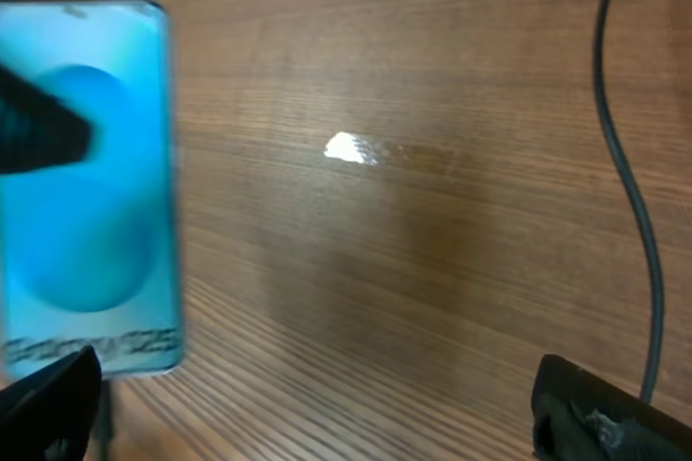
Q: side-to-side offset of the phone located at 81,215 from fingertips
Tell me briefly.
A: That's 0.090 m to the left.
